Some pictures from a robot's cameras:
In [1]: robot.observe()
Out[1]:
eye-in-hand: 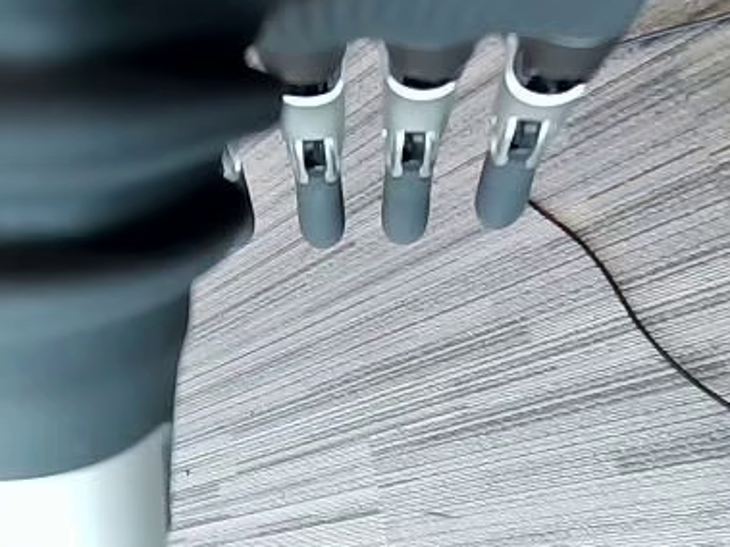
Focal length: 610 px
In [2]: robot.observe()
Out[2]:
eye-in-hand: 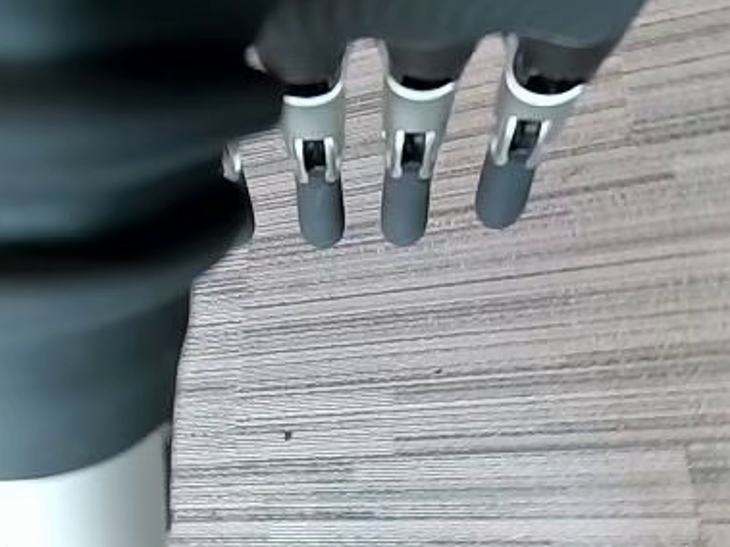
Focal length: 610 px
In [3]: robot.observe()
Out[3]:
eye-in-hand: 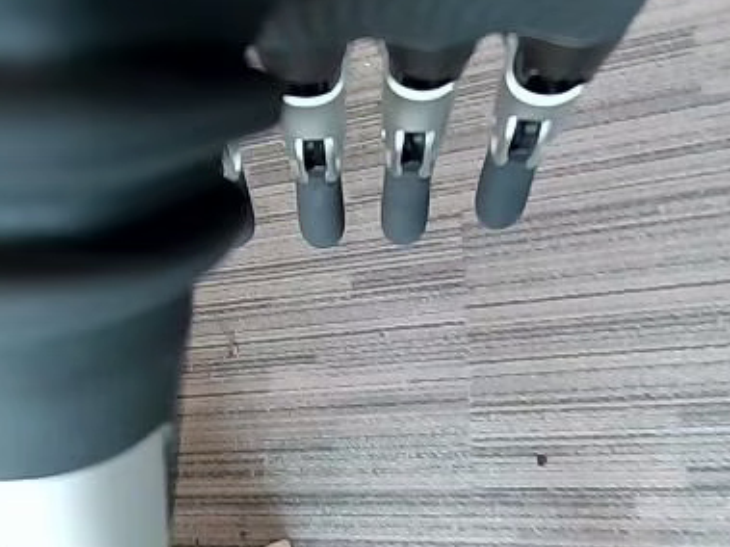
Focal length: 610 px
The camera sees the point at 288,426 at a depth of 652 mm.
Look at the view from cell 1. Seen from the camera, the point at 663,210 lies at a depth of 676 mm.
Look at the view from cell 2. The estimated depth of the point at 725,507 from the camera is 546 mm.
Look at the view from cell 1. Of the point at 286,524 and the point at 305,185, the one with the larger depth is the point at 286,524.
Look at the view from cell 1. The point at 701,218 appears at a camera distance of 657 mm.
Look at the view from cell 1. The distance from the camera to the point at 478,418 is 721 mm.
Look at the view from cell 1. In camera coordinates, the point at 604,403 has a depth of 653 mm.
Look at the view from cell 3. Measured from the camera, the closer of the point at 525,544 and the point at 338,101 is the point at 338,101.
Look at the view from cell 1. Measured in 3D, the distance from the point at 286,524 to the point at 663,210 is 610 mm.
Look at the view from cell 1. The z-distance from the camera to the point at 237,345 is 973 mm.
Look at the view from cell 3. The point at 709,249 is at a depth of 617 mm.
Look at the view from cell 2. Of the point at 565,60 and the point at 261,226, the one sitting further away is the point at 261,226.
